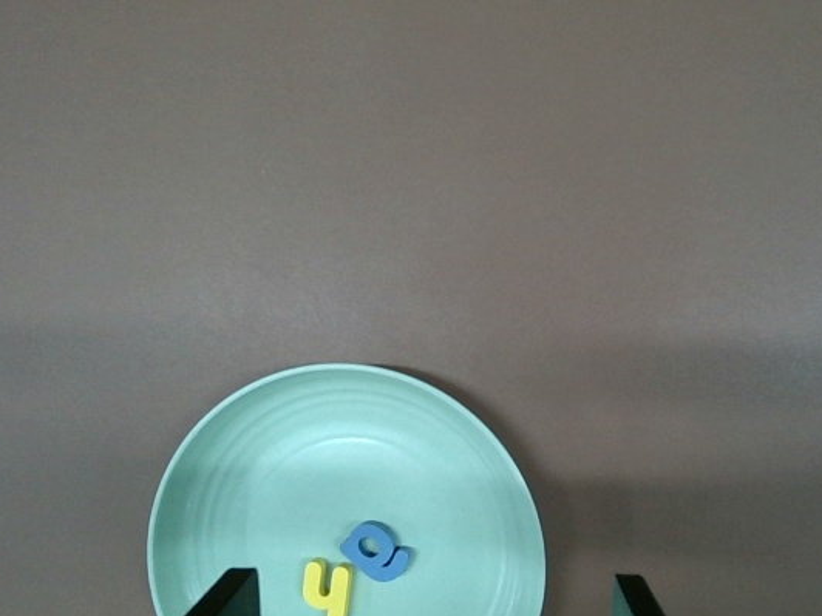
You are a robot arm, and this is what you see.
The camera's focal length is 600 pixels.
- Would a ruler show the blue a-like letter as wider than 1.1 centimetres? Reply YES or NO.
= YES
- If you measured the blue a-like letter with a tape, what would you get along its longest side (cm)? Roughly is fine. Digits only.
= 3
